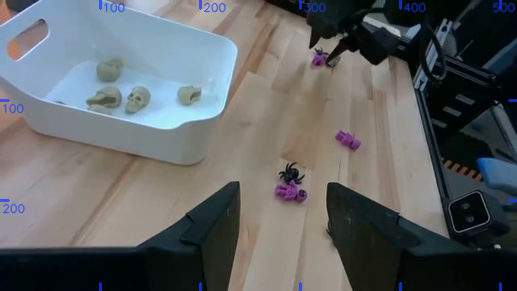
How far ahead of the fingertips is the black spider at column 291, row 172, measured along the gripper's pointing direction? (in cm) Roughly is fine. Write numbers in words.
eighteen centimetres
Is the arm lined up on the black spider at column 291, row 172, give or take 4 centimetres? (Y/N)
N
